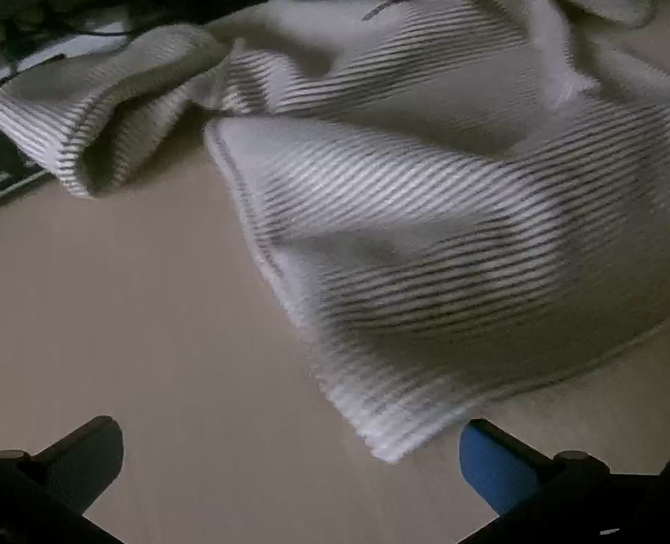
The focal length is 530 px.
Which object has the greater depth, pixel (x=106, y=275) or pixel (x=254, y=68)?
pixel (x=254, y=68)
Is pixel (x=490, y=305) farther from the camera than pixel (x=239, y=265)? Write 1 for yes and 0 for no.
0
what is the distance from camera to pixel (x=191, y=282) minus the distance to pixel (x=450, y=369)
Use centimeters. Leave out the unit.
6.0
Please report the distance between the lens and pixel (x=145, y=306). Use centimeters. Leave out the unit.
23.0
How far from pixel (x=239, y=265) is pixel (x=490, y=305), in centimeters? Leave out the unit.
11.3
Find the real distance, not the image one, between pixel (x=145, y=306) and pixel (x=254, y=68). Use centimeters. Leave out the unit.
16.1
